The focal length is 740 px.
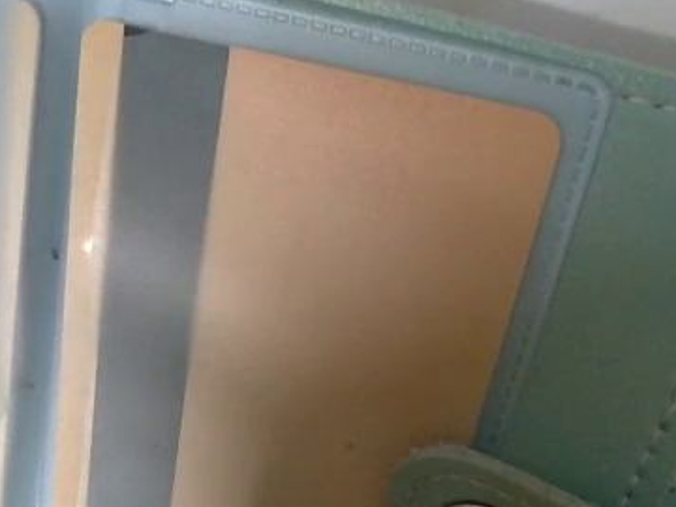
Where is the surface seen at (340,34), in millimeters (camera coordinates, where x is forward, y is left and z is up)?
(86, 0, 24)

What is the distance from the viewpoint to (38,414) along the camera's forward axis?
4.26 inches

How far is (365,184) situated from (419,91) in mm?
12

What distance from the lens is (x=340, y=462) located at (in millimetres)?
91

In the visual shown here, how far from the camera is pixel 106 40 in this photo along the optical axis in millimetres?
92

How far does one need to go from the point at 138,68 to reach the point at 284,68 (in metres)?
0.02

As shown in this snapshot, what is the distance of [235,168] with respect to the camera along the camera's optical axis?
90mm

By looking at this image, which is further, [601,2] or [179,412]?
[179,412]

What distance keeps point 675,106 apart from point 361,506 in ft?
0.19

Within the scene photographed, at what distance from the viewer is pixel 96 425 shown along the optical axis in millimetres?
104

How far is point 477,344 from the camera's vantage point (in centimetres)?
8.3

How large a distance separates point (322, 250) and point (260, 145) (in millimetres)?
14

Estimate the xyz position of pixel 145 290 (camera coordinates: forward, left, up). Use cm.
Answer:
(9.7, 2.6, -0.5)

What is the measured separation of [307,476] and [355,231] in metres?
0.03

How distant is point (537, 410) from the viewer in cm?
8.2

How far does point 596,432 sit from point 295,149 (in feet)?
0.15

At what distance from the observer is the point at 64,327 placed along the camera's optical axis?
0.10 metres

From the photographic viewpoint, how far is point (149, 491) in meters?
0.10

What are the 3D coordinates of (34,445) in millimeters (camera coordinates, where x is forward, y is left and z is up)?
(110, 47, -30)
